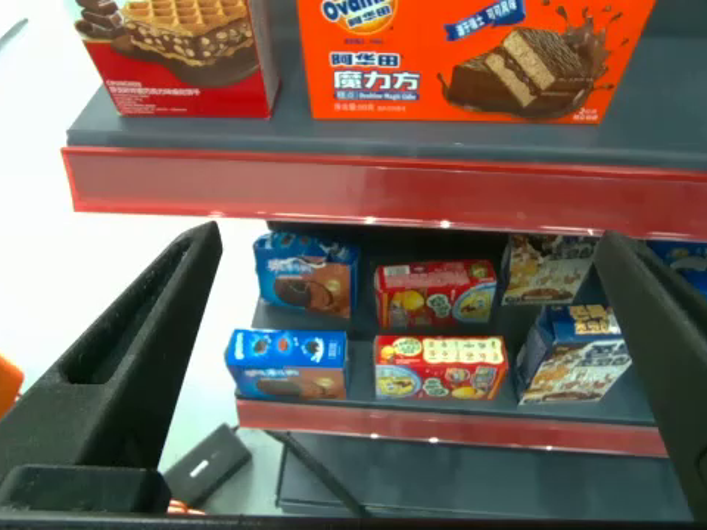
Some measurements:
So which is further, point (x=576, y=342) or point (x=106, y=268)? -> point (x=106, y=268)
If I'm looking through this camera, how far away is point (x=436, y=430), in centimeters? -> 60.7
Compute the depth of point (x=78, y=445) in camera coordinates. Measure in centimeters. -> 6.9
